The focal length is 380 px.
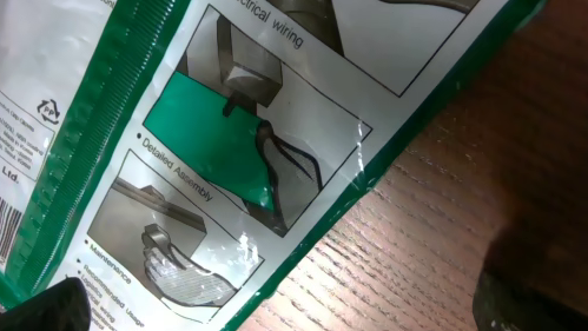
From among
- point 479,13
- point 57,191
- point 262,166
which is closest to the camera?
point 479,13

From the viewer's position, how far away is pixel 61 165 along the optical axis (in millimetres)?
125

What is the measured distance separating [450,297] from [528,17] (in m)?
0.071

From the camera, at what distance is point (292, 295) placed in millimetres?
124

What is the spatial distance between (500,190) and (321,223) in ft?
0.148

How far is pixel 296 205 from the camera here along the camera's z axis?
4.13 inches

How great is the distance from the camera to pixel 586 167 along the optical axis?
8.8cm

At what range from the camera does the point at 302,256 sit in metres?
0.112

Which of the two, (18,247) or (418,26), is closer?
(418,26)

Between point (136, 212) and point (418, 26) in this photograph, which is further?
point (136, 212)

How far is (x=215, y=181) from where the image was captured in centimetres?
10.9

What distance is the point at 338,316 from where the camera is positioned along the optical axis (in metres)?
0.120

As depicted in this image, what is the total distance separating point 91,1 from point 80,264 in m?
0.091

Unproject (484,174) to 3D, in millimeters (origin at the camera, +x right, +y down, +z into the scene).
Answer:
(46, 2, 94)

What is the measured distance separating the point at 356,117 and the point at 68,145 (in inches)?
3.70

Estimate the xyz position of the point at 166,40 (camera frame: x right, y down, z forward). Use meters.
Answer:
(-0.035, -0.034, 0.103)

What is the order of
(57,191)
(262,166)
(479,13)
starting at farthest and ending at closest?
(57,191)
(262,166)
(479,13)

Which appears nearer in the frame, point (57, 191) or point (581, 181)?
point (581, 181)

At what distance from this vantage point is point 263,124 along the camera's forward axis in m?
0.101

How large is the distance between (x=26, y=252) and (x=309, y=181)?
0.120 m

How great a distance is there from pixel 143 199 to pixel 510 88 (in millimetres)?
105

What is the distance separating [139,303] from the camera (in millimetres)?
132

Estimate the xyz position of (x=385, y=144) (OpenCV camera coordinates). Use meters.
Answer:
(0.023, -0.005, 0.096)
